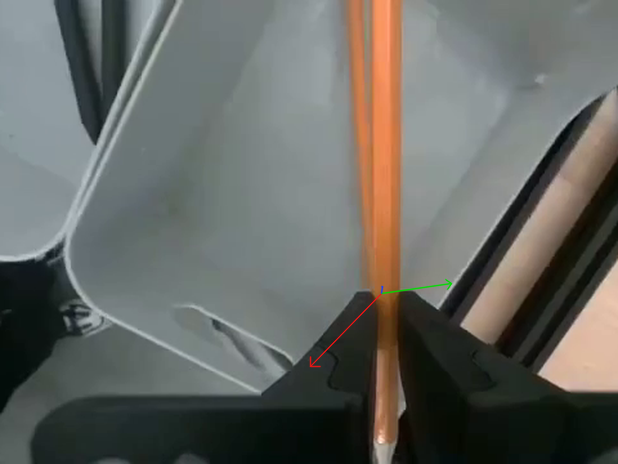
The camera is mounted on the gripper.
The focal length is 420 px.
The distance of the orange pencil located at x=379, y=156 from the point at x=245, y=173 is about 135 mm.
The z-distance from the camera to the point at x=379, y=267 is 100 mm.
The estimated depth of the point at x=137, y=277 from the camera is 200 mm.
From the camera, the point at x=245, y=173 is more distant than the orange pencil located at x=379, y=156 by 125 mm.
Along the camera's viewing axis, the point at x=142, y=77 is 142 mm out.
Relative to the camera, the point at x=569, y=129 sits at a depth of 207 mm.
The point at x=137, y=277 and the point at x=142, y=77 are 95 mm apart.
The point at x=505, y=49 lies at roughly 196 mm from the camera.
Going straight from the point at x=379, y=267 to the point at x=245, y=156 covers 137 mm.
